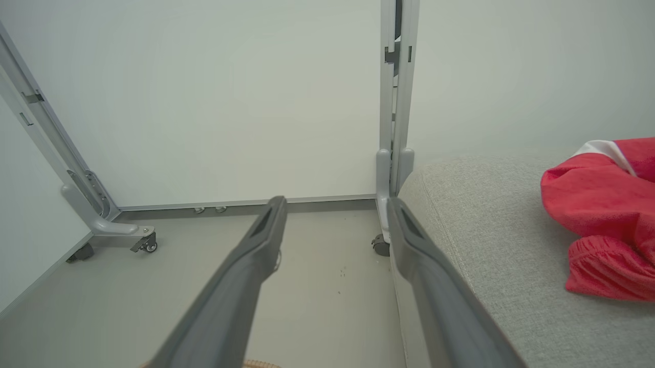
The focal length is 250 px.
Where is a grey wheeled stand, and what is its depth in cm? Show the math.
Position in the image: (103, 228)
Endpoints: (66, 200), (156, 248)
Apparent span = sqrt((156 - 66)^2 + (248 - 200)^2) = 102 px
Physical span: about 29.1 cm
Distance from the camera = focal length * physical span / apparent span = 250 * 29.1 / 102 = 71.3 cm
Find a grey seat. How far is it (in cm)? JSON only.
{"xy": [472, 197], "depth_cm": 34.0}
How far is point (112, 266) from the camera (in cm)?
77.4
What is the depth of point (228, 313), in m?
0.063
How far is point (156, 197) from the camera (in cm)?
87.2
